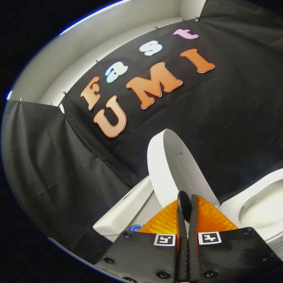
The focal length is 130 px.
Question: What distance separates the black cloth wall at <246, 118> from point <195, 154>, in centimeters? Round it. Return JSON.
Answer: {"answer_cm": 52}

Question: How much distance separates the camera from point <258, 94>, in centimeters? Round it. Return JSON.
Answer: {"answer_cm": 63}

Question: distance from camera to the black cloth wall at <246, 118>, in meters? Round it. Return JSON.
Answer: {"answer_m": 0.70}

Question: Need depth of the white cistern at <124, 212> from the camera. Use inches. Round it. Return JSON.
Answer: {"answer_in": 11}

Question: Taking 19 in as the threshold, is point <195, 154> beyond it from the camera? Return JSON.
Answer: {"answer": true}

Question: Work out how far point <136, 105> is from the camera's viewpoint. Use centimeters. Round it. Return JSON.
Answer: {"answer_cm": 99}

